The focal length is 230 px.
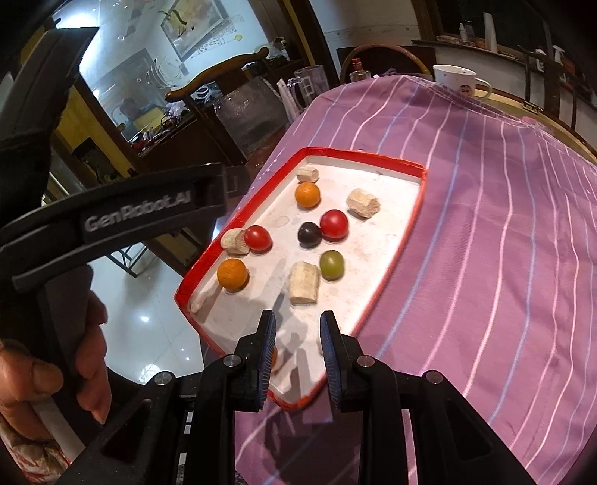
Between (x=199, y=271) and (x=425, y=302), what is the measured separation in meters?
0.262

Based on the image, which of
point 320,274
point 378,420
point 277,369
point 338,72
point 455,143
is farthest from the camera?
point 338,72

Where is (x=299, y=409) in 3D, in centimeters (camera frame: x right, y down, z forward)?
(0.4, 13.2, 16.7)

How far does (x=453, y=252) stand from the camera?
0.194 meters

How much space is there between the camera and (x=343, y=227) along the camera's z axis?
23.7 centimetres

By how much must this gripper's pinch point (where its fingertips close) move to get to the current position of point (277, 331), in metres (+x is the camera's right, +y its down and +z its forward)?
(-0.018, 0.036, 0.086)

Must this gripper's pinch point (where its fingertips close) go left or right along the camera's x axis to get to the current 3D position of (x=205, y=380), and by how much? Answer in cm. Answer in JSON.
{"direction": "left", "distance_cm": 3.2}

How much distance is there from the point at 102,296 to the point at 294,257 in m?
2.750

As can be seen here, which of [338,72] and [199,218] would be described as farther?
[338,72]

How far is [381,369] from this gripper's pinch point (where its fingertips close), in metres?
0.066

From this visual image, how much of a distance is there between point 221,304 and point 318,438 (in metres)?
0.182

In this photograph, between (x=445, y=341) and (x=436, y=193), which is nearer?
(x=445, y=341)

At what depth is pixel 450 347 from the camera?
150mm

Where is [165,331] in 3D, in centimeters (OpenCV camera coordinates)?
(-86.0, 49.1, 129.6)

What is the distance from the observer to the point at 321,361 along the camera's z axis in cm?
18.6

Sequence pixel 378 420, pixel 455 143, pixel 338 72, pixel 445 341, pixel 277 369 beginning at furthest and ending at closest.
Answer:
1. pixel 338 72
2. pixel 455 143
3. pixel 277 369
4. pixel 445 341
5. pixel 378 420

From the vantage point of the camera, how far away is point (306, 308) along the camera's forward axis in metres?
0.219

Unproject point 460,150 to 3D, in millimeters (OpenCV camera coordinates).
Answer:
(261, -168, 261)

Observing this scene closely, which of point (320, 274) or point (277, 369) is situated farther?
point (320, 274)

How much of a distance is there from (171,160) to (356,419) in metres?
1.205

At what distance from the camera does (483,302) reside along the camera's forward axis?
157 mm

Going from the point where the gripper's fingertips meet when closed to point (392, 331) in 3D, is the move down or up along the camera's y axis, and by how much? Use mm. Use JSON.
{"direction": "down", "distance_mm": 28}

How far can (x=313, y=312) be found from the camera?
0.215m

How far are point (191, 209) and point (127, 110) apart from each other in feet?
4.273

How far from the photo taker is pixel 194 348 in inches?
45.65

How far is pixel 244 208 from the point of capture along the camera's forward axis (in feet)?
0.993

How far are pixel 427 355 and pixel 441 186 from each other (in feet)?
0.683
